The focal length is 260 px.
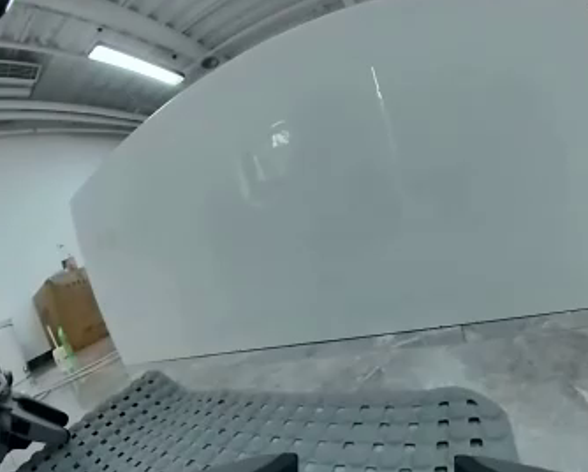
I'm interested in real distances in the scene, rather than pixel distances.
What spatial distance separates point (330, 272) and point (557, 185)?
36.6 cm

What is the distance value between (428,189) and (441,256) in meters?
0.098

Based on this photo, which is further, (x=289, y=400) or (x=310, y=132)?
(x=310, y=132)

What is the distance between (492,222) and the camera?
31.0cm

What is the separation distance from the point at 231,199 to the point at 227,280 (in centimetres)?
14.9

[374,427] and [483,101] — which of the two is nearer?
[374,427]

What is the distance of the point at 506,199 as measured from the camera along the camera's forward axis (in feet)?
0.985

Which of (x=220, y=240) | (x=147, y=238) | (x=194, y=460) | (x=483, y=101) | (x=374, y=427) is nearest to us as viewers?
(x=374, y=427)

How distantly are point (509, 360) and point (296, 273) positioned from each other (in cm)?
34.4

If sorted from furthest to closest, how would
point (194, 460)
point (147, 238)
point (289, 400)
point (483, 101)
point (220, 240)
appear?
point (147, 238) → point (220, 240) → point (483, 101) → point (289, 400) → point (194, 460)

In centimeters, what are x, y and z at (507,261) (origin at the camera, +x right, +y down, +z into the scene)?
(29.6, 1.8, 29.9)

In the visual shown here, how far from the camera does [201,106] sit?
1.711 ft

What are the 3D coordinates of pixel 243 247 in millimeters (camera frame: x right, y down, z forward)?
(-90, 19, 498)

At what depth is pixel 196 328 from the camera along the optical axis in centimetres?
58.3

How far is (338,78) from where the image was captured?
40.2 centimetres

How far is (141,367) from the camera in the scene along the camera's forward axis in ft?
2.187

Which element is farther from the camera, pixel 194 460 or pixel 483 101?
pixel 483 101

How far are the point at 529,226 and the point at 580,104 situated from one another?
0.667 feet

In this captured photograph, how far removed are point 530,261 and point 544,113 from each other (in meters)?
0.216

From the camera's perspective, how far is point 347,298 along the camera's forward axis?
41.5cm

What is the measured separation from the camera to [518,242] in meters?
0.292

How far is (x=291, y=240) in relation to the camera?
0.454 meters

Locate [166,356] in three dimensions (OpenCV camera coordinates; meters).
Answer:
(-0.348, 0.287, 0.651)
